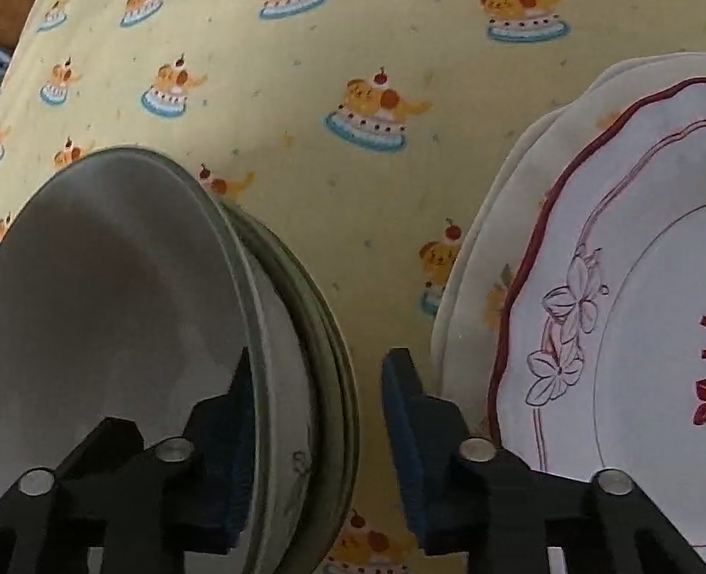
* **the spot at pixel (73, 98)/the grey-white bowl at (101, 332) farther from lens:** the spot at pixel (73, 98)
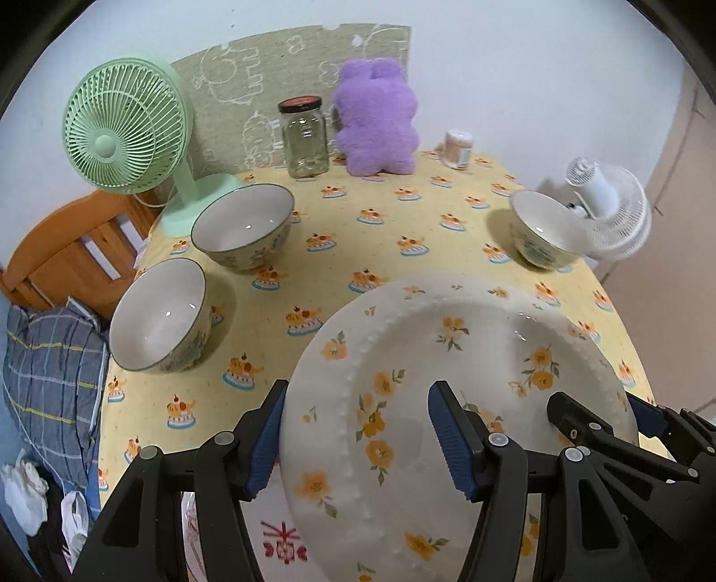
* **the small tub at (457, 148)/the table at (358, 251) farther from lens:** the small tub
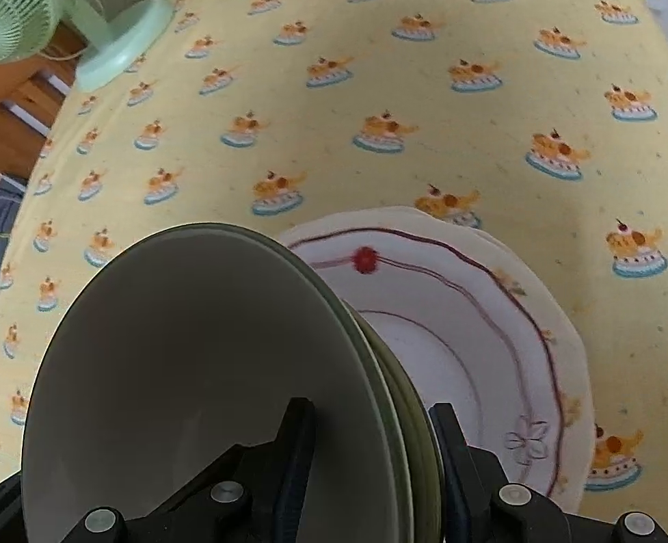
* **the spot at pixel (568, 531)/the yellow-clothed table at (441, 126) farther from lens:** the yellow-clothed table at (441, 126)
